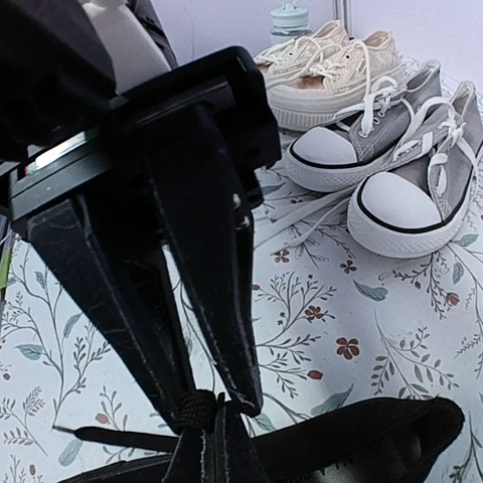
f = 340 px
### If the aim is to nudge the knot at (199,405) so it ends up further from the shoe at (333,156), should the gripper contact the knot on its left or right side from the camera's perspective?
right

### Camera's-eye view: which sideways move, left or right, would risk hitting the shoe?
right

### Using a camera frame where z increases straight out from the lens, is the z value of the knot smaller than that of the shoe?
yes

